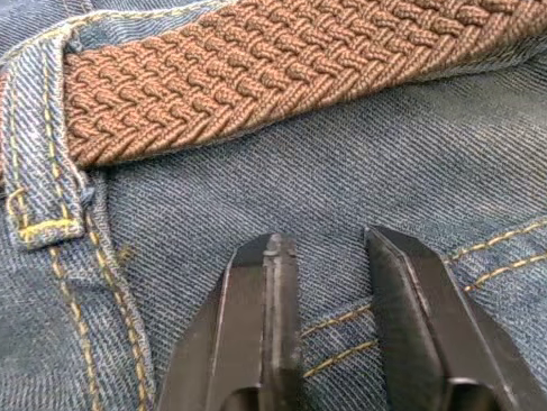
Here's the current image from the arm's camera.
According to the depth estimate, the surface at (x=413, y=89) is 10.7cm from the camera.
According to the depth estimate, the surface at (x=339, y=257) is 10.0cm from the camera.
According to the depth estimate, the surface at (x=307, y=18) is 10.3cm from the camera.
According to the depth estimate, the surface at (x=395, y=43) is 9.5cm from the camera.
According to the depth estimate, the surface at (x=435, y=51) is 9.2cm from the camera.
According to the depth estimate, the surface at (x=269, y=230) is 10.2cm from the camera.
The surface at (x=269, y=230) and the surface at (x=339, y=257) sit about 1.7cm from each other.
